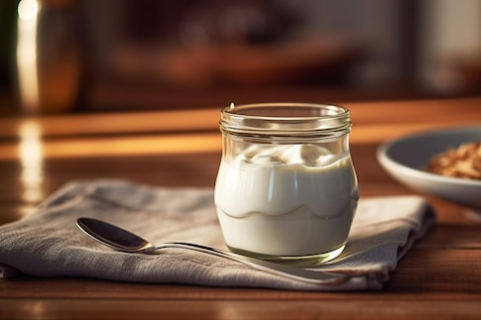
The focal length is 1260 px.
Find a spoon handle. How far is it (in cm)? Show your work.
Position in the image: (267, 265)
Endpoints: (154, 247), (344, 280)
Size in the image = sqrt((344 - 154)^2 + (280 - 247)^2) = 193 px
Actual size: about 9.7 cm
Distance from the camera = focal length * actual size / size in the image = 1260 * 9.7 / 193 = 63.3 cm
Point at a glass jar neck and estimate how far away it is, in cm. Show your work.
Position in the image: (285, 122)
Endpoints: (220, 121), (350, 122)
Size in the image = sqrt((350 - 220)^2 + (122 - 121)^2) = 130 px
Actual size: about 6.8 cm
Distance from the camera = focal length * actual size / size in the image = 1260 * 6.8 / 130 = 65.9 cm
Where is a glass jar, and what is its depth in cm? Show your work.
Position in the image: (286, 180)
Endpoints: (278, 103), (296, 262)
Size in the image = sqrt((296 - 278)^2 + (262 - 103)^2) = 160 px
Actual size: about 8.3 cm
Distance from the camera = focal length * actual size / size in the image = 1260 * 8.3 / 160 = 65.4 cm
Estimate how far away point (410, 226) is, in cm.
71.7
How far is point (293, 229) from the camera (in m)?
0.652
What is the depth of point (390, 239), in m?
0.693
